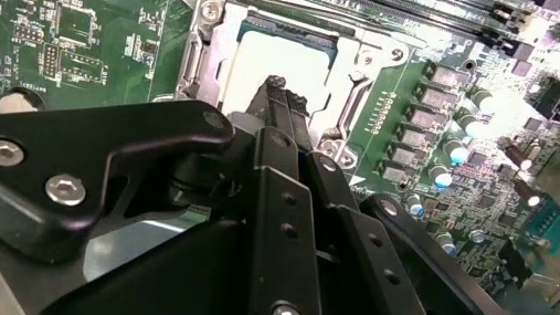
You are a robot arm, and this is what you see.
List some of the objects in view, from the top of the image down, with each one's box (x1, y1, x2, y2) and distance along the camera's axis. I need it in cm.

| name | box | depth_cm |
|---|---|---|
| cylindrical capacitor | [471, 90, 498, 115] | 18.8 |
| cylindrical capacitor | [457, 114, 487, 138] | 19.3 |
| cylindrical capacitor | [443, 139, 469, 165] | 19.9 |
| cylindrical capacitor | [504, 145, 532, 170] | 20.2 |
| cylindrical capacitor | [429, 165, 453, 188] | 20.6 |
| cylindrical capacitor | [405, 195, 424, 218] | 21.7 |

